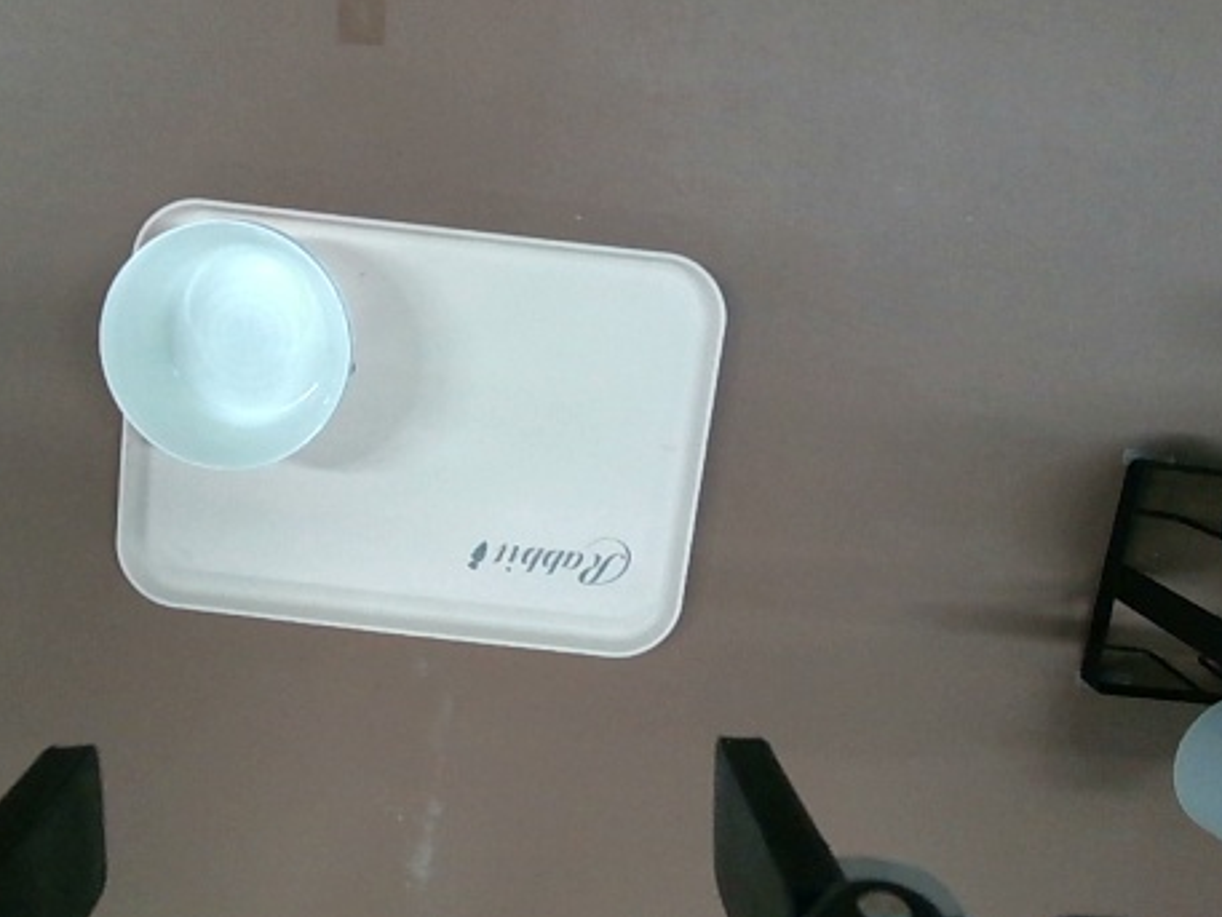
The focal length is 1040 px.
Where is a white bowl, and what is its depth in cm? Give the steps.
Pixel: (225, 346)
Opposite edges: (100, 344), (351, 344)
Span in pixels = 351 - 100 = 251 px
Real span ~ 11.6 cm
Distance from the camera = focal length * real span / span in pixels = 1040 * 11.6 / 251 = 48.1 cm
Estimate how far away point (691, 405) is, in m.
0.545
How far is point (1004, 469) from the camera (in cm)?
55.0
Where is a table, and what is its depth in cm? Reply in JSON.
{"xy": [899, 12], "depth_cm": 51.2}
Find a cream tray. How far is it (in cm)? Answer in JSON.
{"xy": [552, 439], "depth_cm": 54.9}
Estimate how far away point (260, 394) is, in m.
0.526
